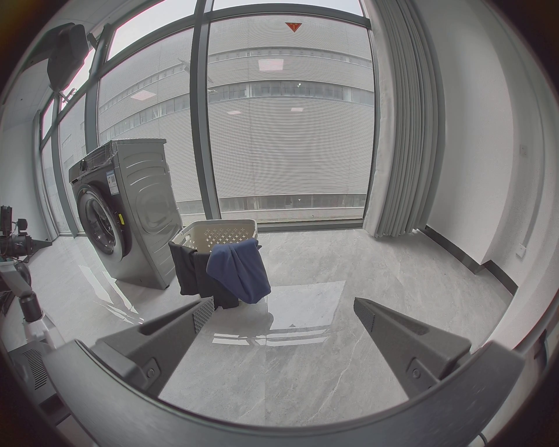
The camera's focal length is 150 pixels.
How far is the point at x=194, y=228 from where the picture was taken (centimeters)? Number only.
75.9
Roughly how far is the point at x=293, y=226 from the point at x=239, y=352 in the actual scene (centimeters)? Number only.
106.4
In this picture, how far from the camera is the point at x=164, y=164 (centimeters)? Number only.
75.1
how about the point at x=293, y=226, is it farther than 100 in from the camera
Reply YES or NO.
NO
